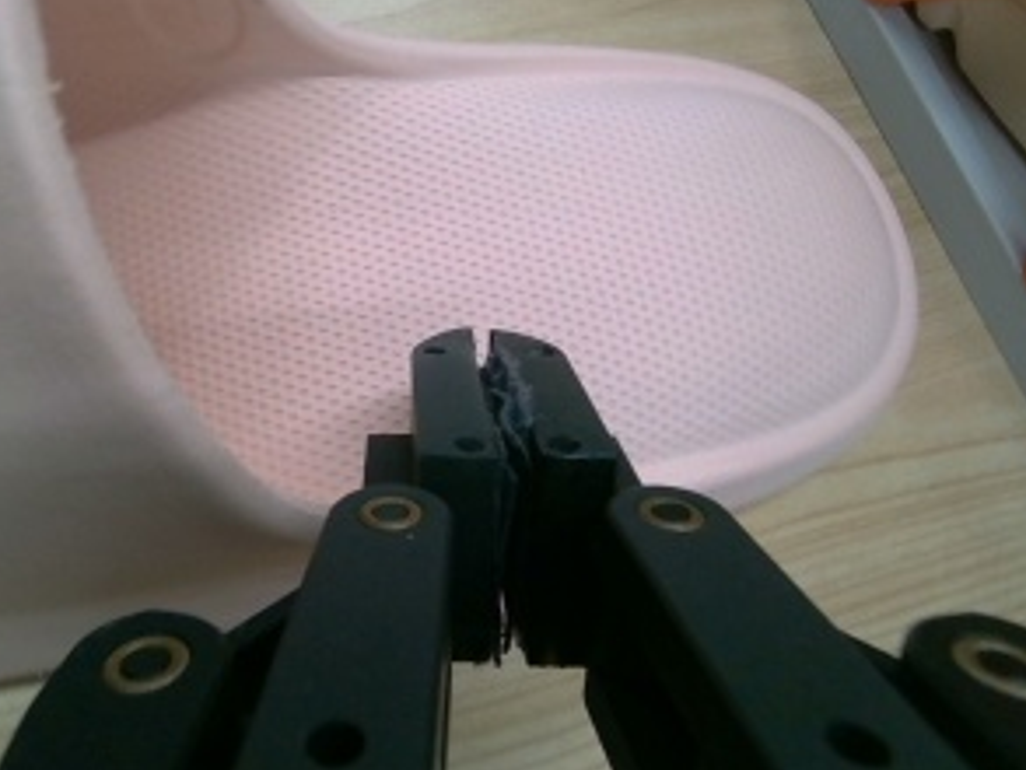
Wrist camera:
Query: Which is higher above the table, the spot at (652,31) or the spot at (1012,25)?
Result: The spot at (1012,25).
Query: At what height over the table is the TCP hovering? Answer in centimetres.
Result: 3 centimeters.
